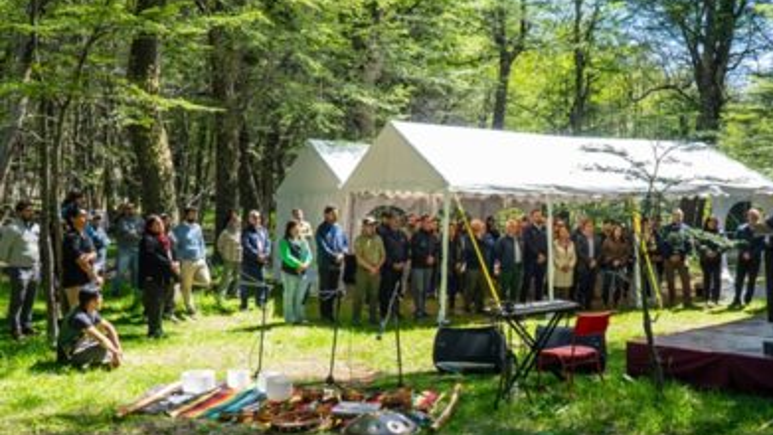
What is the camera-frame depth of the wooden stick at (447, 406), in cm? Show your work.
Edge pixels: (461, 384), (431, 431)
Physical size across the view ~ 41.4 cm
Size in pixels = sqrt((461 - 431)**2 + (431 - 384)**2) = 56 px
Focal length ~ 810 px
Distance = focal length * physical size / size in pixels = 810 * 41.4 / 56 = 598.8 cm
